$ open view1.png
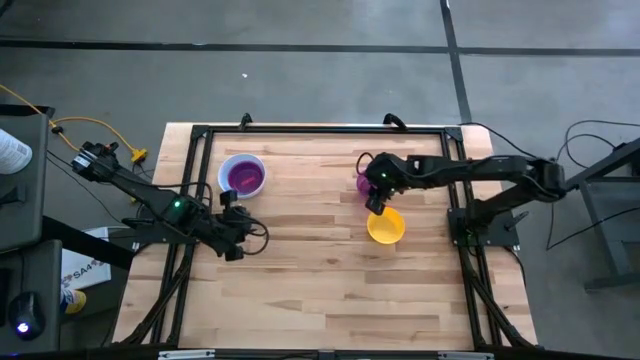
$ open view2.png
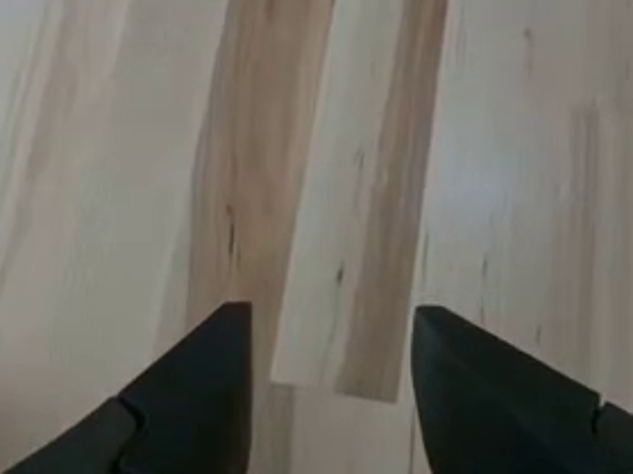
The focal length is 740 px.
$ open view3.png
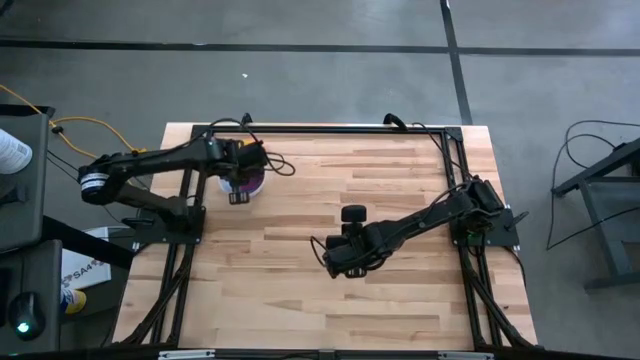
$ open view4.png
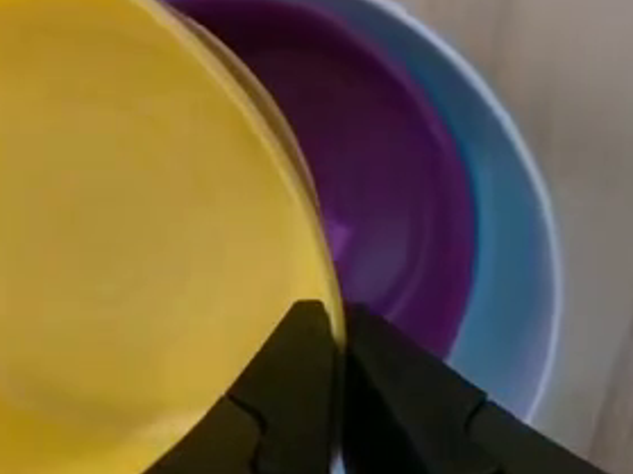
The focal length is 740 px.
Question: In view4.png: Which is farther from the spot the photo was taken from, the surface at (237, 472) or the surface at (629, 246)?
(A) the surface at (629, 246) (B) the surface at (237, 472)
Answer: (A) the surface at (629, 246)

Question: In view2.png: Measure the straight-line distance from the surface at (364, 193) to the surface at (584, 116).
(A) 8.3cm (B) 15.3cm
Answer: (A) 8.3cm

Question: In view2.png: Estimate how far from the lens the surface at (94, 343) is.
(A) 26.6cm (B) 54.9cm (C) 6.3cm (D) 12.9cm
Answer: (A) 26.6cm

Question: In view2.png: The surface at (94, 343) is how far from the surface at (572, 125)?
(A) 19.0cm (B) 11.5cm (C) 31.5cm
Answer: (A) 19.0cm

